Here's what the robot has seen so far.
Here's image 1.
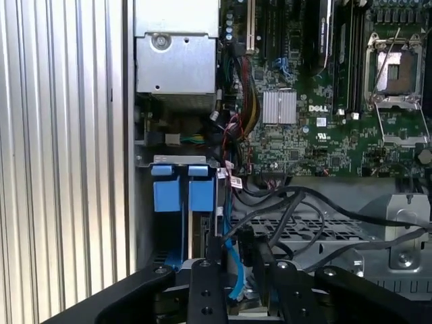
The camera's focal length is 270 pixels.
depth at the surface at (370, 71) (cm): 36
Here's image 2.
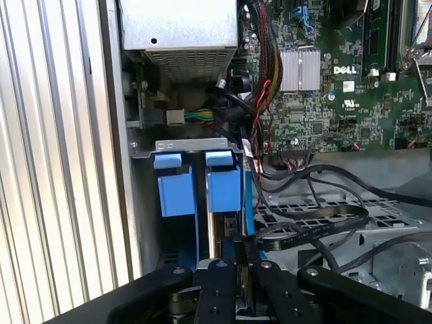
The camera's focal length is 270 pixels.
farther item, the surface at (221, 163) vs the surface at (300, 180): surface at (300, 180)
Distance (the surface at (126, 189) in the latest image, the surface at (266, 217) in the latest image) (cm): 18
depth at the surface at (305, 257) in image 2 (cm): 24
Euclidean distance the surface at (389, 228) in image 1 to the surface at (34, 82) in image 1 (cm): 48
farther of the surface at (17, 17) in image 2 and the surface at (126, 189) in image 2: surface at (17, 17) in image 2
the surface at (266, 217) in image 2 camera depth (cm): 29
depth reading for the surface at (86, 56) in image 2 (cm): 29
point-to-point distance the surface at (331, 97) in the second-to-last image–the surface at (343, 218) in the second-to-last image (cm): 17
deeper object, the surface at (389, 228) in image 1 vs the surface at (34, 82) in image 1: surface at (34, 82) in image 1
